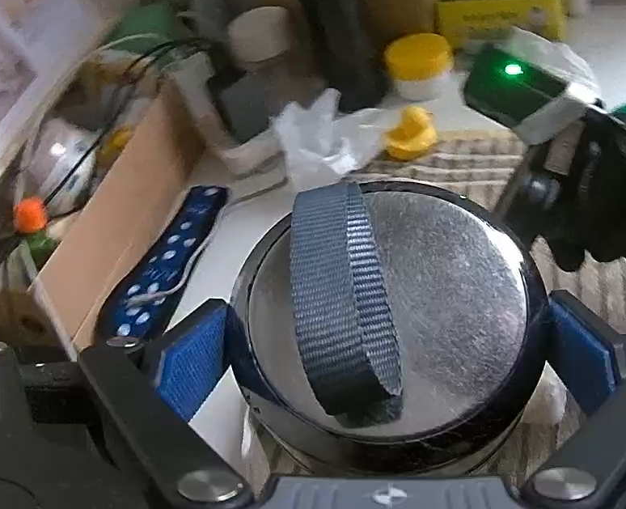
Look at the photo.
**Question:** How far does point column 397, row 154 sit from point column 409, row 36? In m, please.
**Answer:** 0.164 m

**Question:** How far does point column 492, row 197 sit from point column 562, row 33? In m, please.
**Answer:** 0.245 m

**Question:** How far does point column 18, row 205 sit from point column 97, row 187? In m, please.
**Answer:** 0.108 m

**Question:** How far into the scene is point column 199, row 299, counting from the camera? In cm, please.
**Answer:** 50.9 cm

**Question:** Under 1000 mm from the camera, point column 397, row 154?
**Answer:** yes

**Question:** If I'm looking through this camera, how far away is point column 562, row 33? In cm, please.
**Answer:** 58.2 cm

